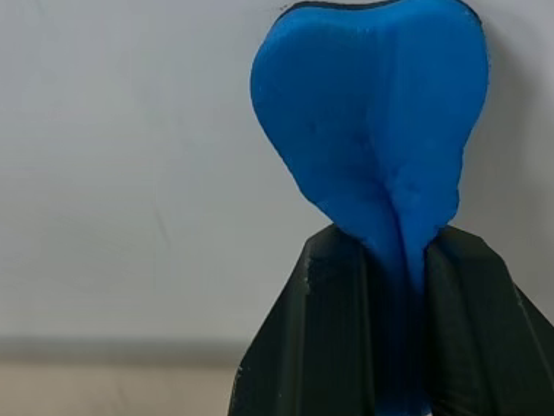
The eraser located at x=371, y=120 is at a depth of 8.0 cm.
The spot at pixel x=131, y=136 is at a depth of 10.7 cm.
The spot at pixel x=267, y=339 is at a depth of 7.0 cm.
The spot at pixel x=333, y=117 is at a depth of 8.0 cm.
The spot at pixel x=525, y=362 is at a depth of 6.4 cm.
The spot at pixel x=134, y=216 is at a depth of 12.1 cm.
